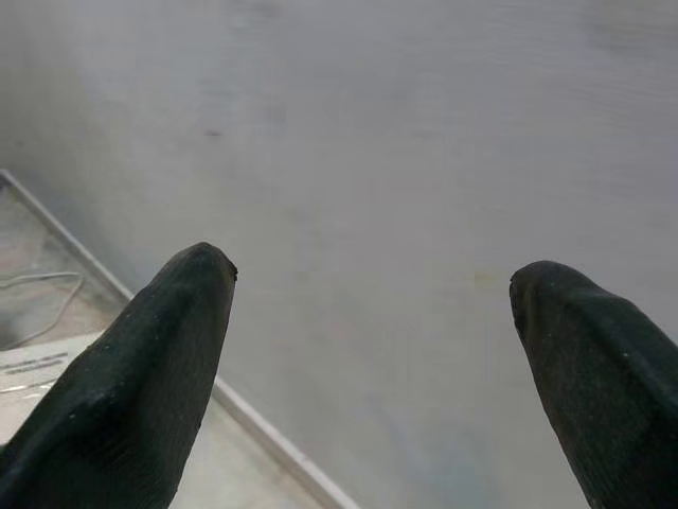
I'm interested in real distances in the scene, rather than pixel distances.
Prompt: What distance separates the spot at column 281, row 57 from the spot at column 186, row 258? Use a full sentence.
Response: distance from the spot at column 281, row 57 to the spot at column 186, row 258 is roughly 31.0 centimetres

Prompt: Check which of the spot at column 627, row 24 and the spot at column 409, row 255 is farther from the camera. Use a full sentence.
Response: Between the spot at column 409, row 255 and the spot at column 627, row 24, the one that lies farther from the camera is the spot at column 409, row 255.

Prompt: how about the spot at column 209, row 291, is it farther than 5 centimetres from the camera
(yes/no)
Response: yes

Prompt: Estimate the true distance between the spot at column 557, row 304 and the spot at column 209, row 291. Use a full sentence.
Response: The vector from the spot at column 557, row 304 to the spot at column 209, row 291 has a length of 6.7 centimetres.

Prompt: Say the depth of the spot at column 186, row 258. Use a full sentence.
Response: The spot at column 186, row 258 is at a depth of 8.6 centimetres.

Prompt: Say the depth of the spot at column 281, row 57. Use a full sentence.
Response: Along the camera's viewing axis, the spot at column 281, row 57 is 35.1 centimetres out.

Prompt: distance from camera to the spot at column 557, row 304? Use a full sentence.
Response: The camera is separated from the spot at column 557, row 304 by 8.2 centimetres.

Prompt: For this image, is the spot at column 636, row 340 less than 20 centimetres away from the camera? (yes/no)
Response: yes

